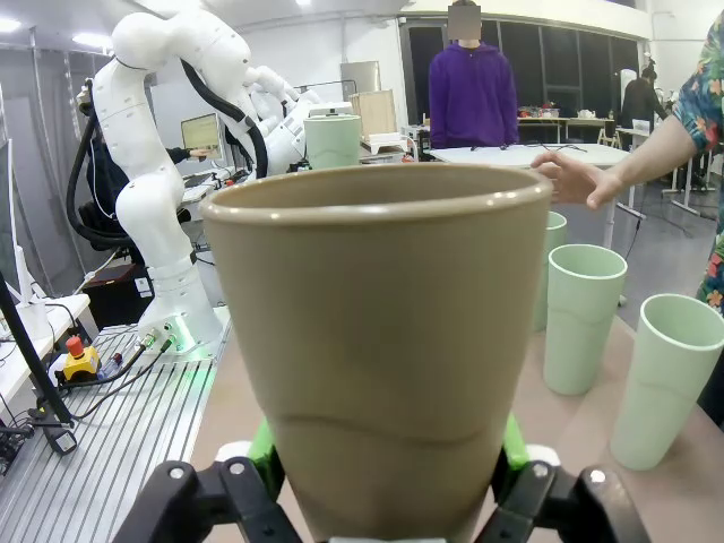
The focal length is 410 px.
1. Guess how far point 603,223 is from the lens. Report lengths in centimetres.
Around 328.4 centimetres.
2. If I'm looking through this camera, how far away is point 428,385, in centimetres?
Around 7.4 centimetres.
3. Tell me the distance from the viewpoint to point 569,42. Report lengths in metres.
Around 5.068 metres.
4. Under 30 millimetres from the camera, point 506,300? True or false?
False.
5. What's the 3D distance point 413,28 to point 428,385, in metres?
Around 6.393 metres.
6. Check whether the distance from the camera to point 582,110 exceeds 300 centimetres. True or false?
True.
